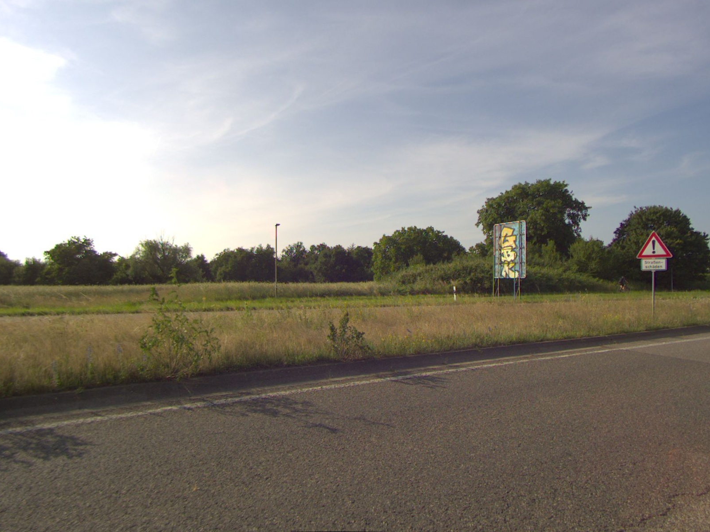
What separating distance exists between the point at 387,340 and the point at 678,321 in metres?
9.25

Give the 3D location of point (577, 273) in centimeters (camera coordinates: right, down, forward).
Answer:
(2351, 79, 4713)

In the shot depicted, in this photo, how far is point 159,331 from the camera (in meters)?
5.32

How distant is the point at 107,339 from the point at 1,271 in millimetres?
87926

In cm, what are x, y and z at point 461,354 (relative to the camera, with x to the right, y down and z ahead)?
(178, 142, 739)

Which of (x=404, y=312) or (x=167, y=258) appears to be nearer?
(x=404, y=312)

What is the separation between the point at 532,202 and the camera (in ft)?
221

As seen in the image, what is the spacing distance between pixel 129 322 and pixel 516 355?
6240 millimetres

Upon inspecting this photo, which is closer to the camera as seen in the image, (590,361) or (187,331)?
(187,331)

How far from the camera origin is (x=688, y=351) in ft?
26.8

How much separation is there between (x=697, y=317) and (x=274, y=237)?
22015mm

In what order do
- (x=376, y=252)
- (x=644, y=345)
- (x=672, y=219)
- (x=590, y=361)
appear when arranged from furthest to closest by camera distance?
(x=376, y=252)
(x=672, y=219)
(x=644, y=345)
(x=590, y=361)

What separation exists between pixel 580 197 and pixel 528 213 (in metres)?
10.9

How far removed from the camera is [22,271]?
6995cm

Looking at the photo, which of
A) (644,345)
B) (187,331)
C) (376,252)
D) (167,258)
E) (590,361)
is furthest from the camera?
(376,252)

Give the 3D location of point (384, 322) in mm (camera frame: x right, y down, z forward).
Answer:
(552, 1021, 8294)

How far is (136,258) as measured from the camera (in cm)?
6885

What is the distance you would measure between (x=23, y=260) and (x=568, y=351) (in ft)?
281

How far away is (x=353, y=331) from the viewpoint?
255 inches

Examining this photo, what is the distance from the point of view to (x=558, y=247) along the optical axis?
64.8 metres

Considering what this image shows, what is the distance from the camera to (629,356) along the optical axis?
7.65 metres

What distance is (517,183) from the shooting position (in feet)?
224

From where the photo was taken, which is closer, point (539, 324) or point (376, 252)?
point (539, 324)
